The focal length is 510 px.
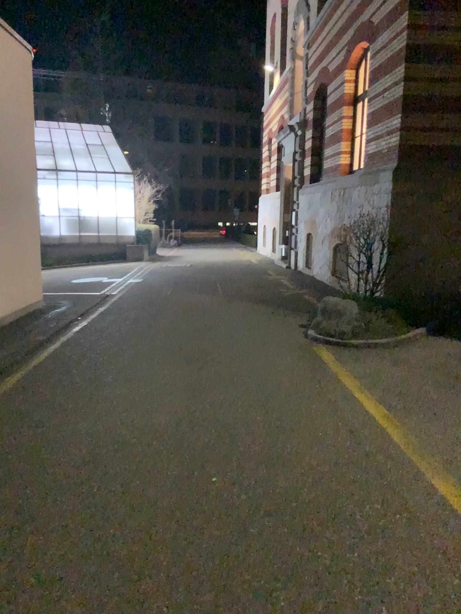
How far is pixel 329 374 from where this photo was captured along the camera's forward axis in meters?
4.91

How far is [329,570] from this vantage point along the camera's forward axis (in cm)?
221

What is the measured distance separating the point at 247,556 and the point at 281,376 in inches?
104

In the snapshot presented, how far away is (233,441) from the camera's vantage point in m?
3.51

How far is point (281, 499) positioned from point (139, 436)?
1.24m

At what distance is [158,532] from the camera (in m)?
2.49

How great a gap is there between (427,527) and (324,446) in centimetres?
98

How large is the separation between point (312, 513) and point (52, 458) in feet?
5.61

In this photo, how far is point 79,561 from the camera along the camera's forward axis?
2.29 meters

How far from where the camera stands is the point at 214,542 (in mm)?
2416

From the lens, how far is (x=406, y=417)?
387 cm

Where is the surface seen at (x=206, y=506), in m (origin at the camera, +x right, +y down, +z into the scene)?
(-0.12, 1.10, 2.72)

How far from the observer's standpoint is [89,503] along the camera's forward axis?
2.77 m

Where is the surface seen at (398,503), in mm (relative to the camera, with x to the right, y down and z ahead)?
(898, 1082, 2713)

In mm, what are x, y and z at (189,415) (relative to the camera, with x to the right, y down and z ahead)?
(-311, 895, 3980)

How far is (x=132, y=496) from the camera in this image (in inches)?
111

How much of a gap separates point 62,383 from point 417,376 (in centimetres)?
330
